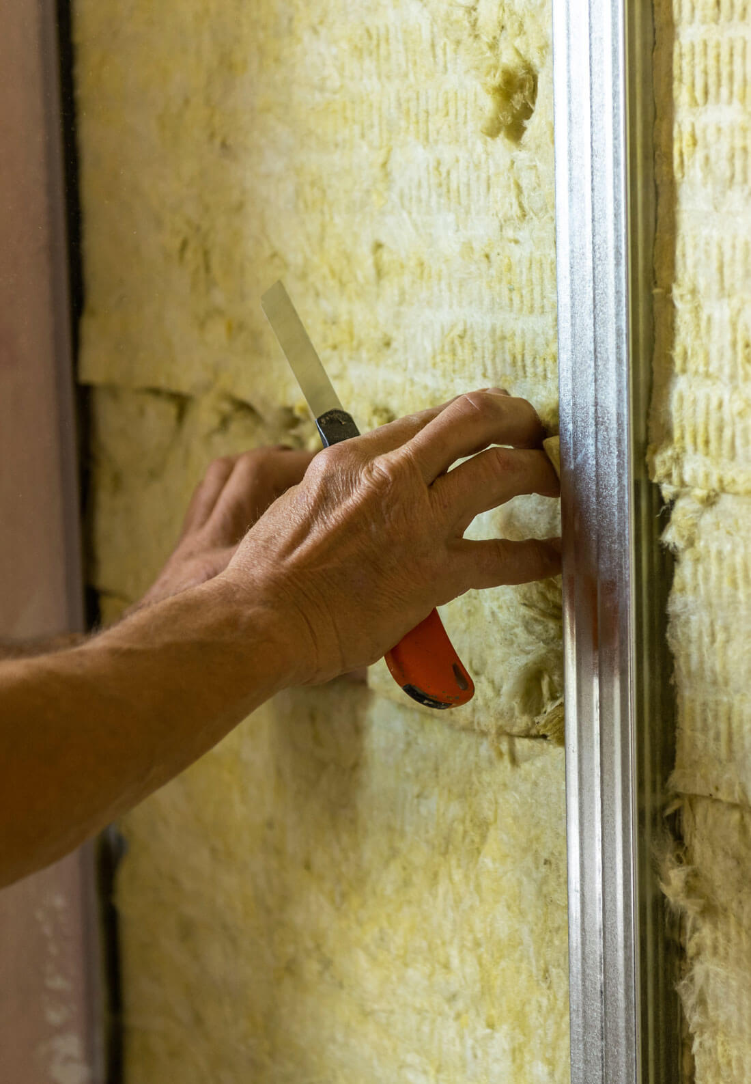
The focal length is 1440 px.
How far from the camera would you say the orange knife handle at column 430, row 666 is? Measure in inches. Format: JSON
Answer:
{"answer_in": 25.6}
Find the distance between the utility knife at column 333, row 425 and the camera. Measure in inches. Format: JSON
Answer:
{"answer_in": 27.0}
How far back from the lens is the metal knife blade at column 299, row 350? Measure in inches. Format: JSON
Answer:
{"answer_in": 27.7}
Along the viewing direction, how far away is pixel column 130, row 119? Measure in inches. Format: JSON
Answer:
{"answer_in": 33.5}
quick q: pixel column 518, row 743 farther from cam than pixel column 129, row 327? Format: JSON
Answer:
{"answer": false}
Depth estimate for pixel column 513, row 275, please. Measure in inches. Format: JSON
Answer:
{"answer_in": 26.6}
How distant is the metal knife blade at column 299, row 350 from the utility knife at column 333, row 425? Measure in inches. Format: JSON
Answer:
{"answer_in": 1.8}
